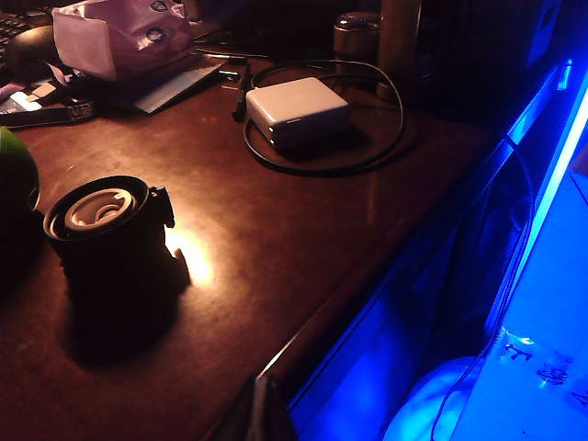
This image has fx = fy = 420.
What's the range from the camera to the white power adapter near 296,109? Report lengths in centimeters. 37.6 cm
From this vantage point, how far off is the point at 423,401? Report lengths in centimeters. 78.2 cm
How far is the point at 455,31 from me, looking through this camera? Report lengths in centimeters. 40.2 cm
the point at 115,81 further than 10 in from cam yes
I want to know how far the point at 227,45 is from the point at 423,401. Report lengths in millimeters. 703 mm
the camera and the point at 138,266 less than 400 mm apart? yes
